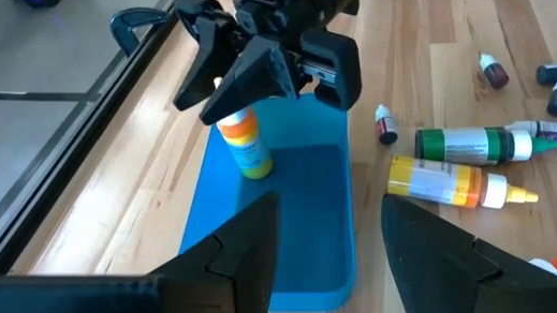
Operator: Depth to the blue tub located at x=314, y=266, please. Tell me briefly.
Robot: About 291 mm from the camera.
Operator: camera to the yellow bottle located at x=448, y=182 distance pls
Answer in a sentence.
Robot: I'd estimate 275 mm.
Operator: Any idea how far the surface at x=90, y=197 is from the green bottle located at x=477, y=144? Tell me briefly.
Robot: Estimated: 401 mm.
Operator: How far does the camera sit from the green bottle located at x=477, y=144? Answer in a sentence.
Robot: That's 290 mm.
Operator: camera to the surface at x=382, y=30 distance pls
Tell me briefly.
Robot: Somewhere near 467 mm.
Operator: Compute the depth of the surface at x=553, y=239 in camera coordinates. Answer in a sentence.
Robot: That's 258 mm.
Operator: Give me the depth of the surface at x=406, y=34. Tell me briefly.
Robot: Depth: 451 mm.
